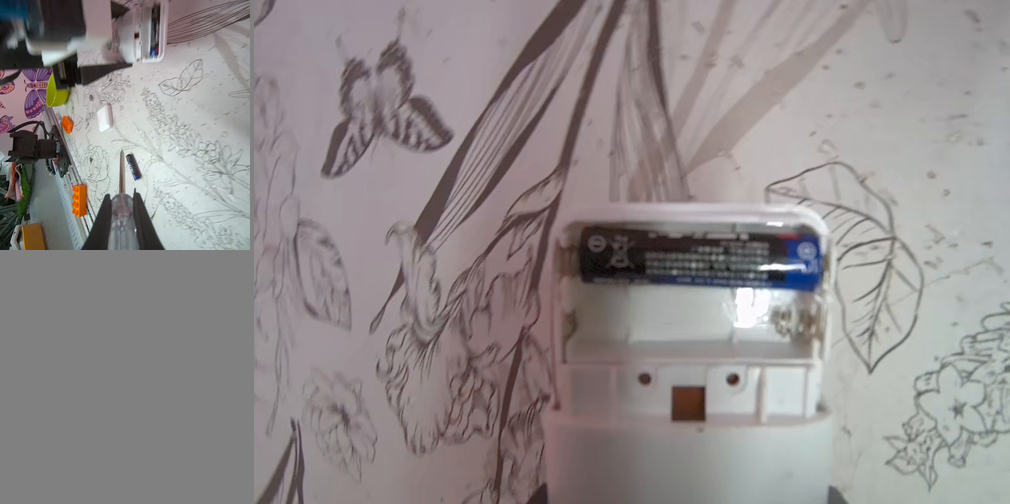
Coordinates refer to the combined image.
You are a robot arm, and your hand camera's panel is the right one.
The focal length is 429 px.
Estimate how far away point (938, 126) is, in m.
0.13
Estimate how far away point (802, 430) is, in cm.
7.6
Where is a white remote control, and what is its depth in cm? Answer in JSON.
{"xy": [688, 490], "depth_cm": 7.6}
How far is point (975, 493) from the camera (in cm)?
13.0
